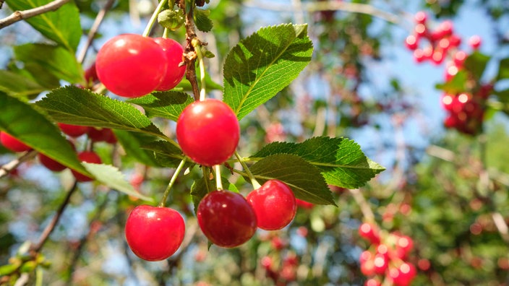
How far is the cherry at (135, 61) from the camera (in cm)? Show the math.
Endpoints: (94, 63), (167, 63)
Actual size ≈ 2.2 cm
Apparent size = 167 - 94 = 73 px
Focal length ≈ 810 px
Distance = focal length * actual size / apparent size = 810 * 2.2 / 73 = 24.4 cm
